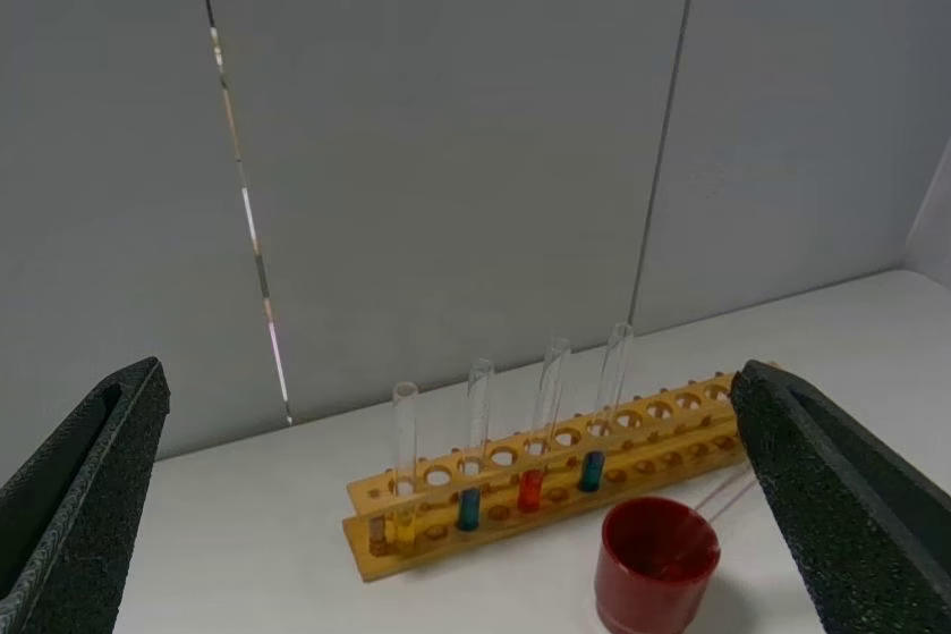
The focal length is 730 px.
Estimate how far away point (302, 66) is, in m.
0.566
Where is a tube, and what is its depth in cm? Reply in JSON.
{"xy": [551, 378], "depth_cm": 76.7}
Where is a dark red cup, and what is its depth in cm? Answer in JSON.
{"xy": [662, 546], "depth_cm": 56.6}
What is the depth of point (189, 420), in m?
0.744
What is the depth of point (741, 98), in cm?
70.2
